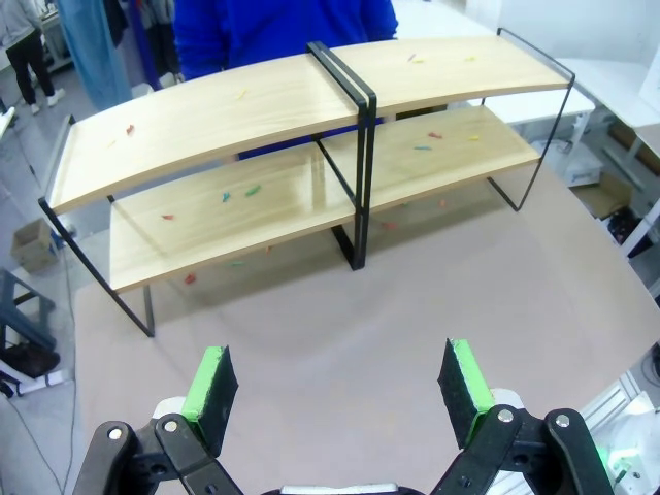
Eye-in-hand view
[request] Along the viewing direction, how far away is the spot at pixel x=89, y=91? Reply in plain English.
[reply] From the viewpoint of this photo, the spot at pixel x=89, y=91 is 83 inches away.
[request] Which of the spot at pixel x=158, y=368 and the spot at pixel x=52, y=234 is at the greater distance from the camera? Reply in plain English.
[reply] Comparing how far the spot at pixel x=158, y=368 and the spot at pixel x=52, y=234 are from the camera, the farther is the spot at pixel x=52, y=234.
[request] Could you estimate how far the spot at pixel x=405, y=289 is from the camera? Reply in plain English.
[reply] The spot at pixel x=405, y=289 appears at a camera distance of 27 inches.
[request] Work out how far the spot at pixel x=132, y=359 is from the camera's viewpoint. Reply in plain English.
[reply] The distance from the camera to the spot at pixel x=132, y=359 is 24 inches.
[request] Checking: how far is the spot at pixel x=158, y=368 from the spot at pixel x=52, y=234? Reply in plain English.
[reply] The estimated distance from the spot at pixel x=52, y=234 to the spot at pixel x=158, y=368 is 73 inches.
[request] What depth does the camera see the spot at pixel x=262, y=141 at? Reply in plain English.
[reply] From the lens, the spot at pixel x=262, y=141 is about 16 inches away.
